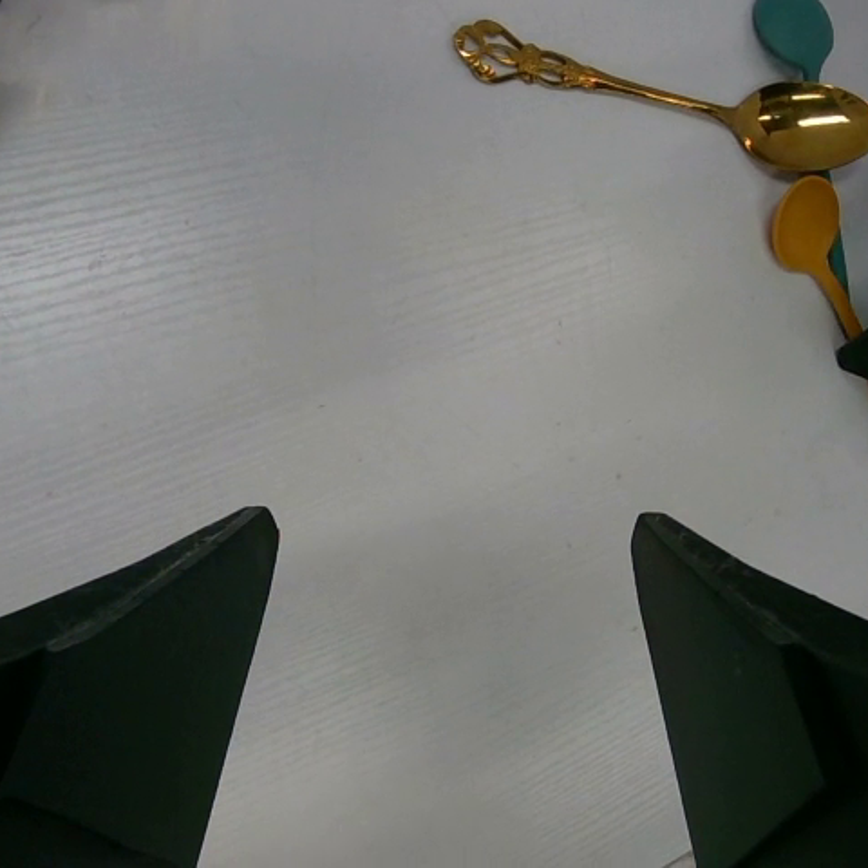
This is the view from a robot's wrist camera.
Looking at the image, is the teal utensil near (809, 40) situated on the gripper's left or right? Answer in a sentence. -> That's right.
How far is the gold spoon near (794, 125) displaced sideways from the gripper fingers? Give it in cm. Round it. Tell me briefly. -> Approximately 15 centimeters right.
Forward gap along the gripper's pointing direction between gripper tips and the gold spoon near (794, 125)? Give it in cm. Round it. Tell me briefly. -> The gold spoon near (794, 125): 23 centimeters.
Tell me how far into the scene the teal utensil near (809, 40) sits, measured from the camera. Give it in cm. Round it. Tell me briefly. -> Somewhere near 33 centimeters.
